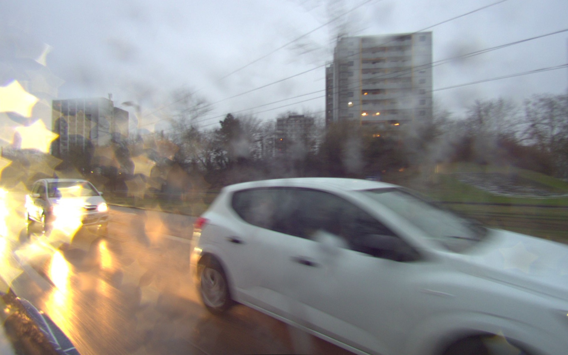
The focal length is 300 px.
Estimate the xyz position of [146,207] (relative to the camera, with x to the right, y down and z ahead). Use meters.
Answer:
(-7.12, 1.63, 15.78)

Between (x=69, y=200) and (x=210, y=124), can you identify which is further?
(x=210, y=124)

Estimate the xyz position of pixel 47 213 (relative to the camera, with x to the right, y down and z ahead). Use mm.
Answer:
(-7062, 1089, 8988)

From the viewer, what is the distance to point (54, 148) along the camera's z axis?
34521 mm

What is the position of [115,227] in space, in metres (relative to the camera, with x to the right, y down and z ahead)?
(-5.61, 1.70, 10.08)

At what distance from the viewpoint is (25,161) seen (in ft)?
157

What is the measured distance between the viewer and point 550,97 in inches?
2480

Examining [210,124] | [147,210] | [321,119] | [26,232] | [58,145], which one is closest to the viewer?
[26,232]

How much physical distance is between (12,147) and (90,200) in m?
52.8

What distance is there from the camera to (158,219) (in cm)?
1228

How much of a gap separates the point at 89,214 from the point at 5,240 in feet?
7.09

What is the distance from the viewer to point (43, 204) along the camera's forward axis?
29.8 feet

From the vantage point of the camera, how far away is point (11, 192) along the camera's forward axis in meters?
47.1

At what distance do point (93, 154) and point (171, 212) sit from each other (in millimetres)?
52966

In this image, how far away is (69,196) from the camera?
9.38 m

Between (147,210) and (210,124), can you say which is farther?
(147,210)

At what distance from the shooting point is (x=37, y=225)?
8848 mm

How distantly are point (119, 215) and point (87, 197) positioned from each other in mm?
3701

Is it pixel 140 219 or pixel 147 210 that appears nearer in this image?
pixel 140 219

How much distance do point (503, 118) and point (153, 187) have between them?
253 feet

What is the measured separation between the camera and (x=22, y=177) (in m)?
51.4

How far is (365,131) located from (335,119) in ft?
70.9

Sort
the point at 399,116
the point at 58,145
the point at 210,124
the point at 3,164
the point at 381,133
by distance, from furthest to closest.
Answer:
1. the point at 399,116
2. the point at 3,164
3. the point at 381,133
4. the point at 58,145
5. the point at 210,124
